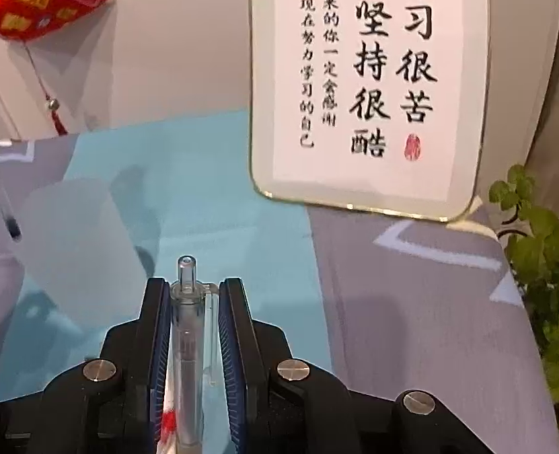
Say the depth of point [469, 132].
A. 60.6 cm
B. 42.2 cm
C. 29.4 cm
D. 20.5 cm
C.
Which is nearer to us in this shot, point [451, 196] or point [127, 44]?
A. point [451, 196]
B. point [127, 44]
A.
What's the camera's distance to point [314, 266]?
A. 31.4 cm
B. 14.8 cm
A.
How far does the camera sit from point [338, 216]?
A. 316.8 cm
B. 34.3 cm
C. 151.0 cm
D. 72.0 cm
B.
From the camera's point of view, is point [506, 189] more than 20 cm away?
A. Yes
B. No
A.
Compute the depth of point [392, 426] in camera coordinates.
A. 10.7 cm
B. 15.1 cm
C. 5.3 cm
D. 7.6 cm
D.
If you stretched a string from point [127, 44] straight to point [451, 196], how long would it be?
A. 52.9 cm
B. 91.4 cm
A.
